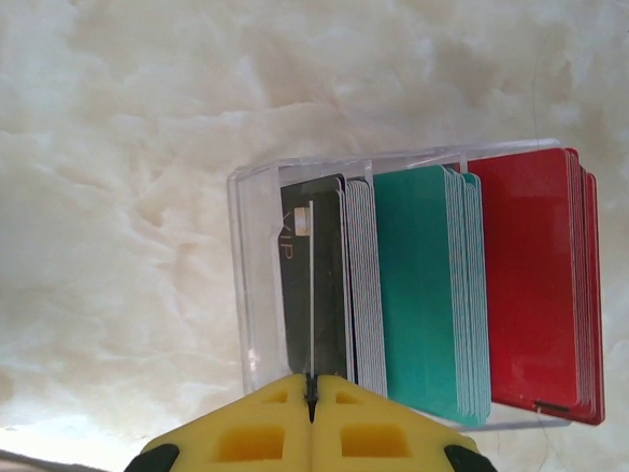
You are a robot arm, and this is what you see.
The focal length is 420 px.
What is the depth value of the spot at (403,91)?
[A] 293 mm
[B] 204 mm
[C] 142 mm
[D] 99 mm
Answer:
B
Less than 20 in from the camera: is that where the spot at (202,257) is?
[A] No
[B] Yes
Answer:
B
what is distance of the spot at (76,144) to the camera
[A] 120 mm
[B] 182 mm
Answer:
B
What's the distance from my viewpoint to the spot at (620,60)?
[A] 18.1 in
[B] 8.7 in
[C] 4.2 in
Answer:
B
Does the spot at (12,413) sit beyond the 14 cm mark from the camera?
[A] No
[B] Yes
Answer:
B
